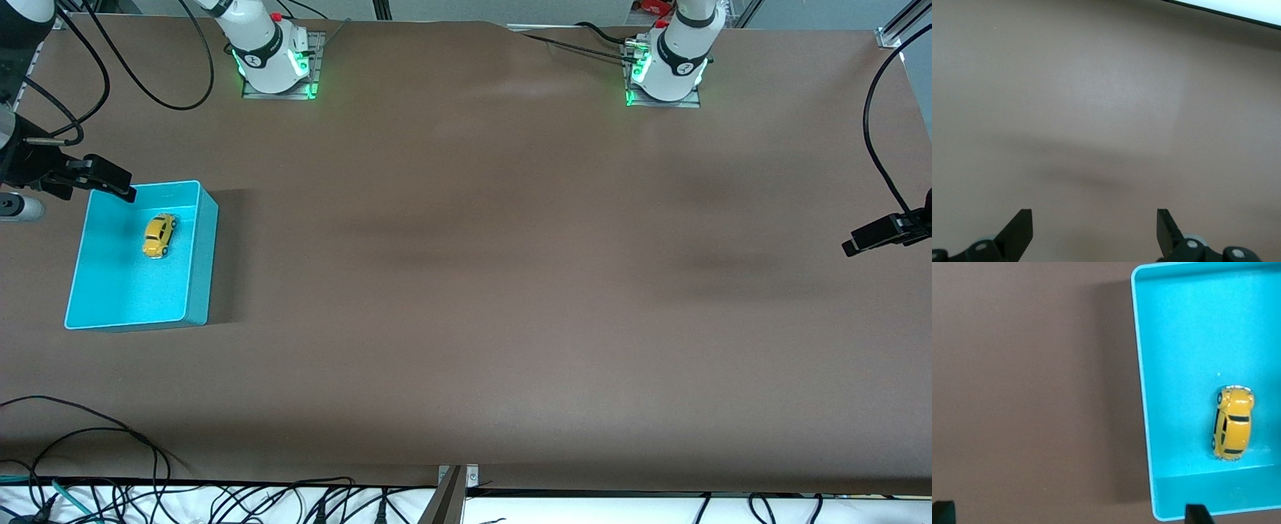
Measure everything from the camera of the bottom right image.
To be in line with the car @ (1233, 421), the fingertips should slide 20.4 cm to the right.
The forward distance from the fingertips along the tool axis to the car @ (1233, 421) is 38.0 cm.
